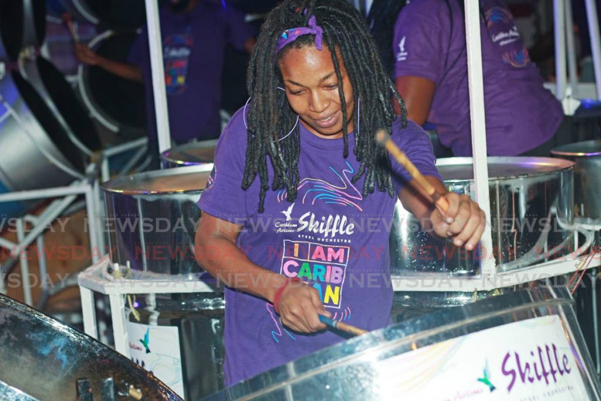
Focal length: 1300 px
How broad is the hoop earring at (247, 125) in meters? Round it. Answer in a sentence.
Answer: To fit around the hoop earring at (247, 125), the fingers should spread 0.1 m.
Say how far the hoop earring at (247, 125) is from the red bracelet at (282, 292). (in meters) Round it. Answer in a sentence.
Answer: The vector from the hoop earring at (247, 125) to the red bracelet at (282, 292) has a length of 0.4 m.
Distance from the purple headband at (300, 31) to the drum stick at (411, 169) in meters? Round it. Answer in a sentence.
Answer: distance from the drum stick at (411, 169) to the purple headband at (300, 31) is roughly 0.5 m
